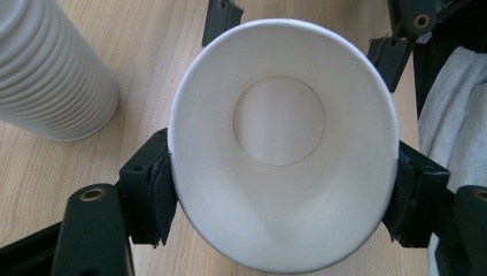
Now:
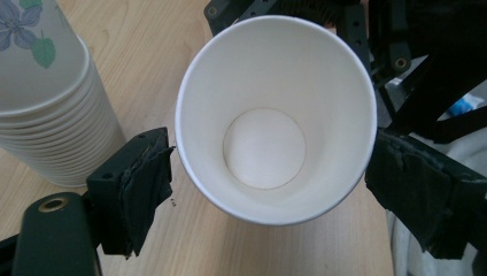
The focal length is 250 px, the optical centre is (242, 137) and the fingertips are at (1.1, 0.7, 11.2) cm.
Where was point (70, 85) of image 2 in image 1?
[11, 11]
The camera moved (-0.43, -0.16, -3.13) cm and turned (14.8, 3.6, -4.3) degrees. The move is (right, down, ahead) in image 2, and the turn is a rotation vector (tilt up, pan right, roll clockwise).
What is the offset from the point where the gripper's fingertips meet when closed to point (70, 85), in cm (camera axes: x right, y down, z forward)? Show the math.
Match in image 1: (11, 11)
Lens distortion: small
With the camera's turn undone = (11, 11) rotated by (-14.8, -3.6, 4.3) degrees = (13, 63)
Disparity in x = 13 - 70 = -57 px
Pixels from centre = 13 - 242 = -229 px
Depth = (focal length * move right - pixels from centre * move ahead) / disparity = (250 * (-0.43) - (-229) * (-3.13)) / (-57) = (-107.5 - 716.77) / (-57) = -824.27 / (-57) = 14.5 cm
Right of the camera = (x - centre x) * depth / focal length = (70 - 242) * 14.5 / 250 = -10.0 cm
Down from the camera = (y - centre y) * depth / focal length = (85 - 137) * 14.5 / 250 = -3.0 cm
From the fingertips = (right, down, depth) - fingertips = (-10.0, -3.0, 14.5) - (1.1, 0.7, 11.2) = (-11.1, -3.7, 3.3) cm
Would the fingertips close on that exact spot? no
